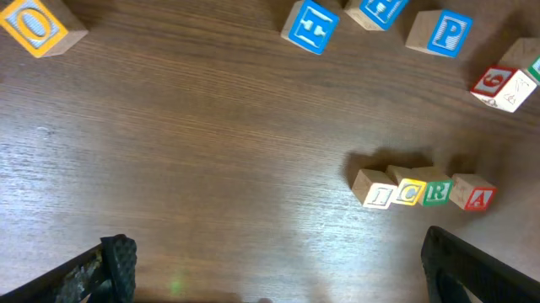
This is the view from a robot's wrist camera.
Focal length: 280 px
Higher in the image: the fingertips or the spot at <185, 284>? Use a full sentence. The fingertips are higher in the image.
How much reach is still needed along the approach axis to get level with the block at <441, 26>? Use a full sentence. Along where the gripper points, the separation between its tips and the block at <441, 26> is 16.8 cm.
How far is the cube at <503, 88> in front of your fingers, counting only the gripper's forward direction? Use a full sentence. The approach depth from the fingertips to the cube at <503, 88> is about 17.7 cm.
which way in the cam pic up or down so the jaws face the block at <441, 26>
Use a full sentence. Seen from the hand camera, aiming at the block at <441, 26> calls for a shift up.
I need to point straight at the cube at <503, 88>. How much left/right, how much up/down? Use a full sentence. The in-plane displacement between the gripper axis and the cube at <503, 88> amounts to 21.3 cm right and 1.5 cm up.
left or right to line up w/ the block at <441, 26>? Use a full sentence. Compared with the jaws, the block at <441, 26> is off to the right.
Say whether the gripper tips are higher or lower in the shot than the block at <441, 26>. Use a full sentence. In the shot, the gripper tips appear lower than the block at <441, 26>.
